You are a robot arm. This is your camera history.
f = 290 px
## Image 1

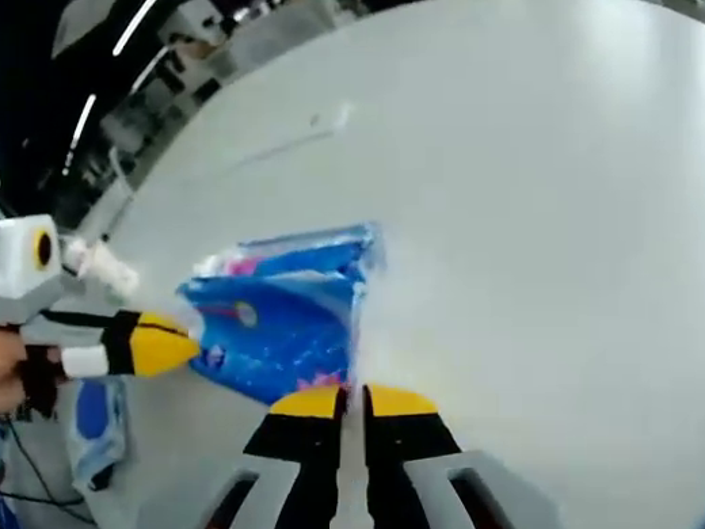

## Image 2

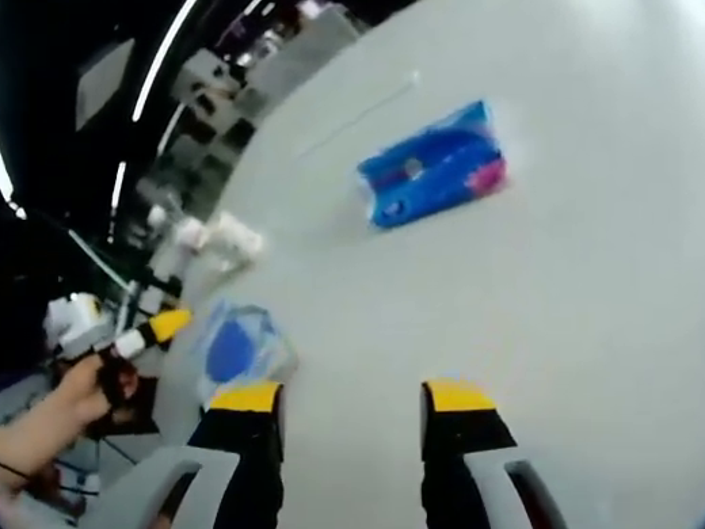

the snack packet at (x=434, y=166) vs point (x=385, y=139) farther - Point (x=385, y=139).
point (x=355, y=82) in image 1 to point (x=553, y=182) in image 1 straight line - 27.5 cm.
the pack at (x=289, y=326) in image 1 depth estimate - 15.5 cm.
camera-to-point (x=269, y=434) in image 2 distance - 7.2 cm.
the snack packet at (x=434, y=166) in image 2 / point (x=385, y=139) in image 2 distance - 12.0 cm.
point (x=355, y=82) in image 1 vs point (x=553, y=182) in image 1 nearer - Point (x=553, y=182) in image 1.
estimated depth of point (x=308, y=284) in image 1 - 13.6 cm.
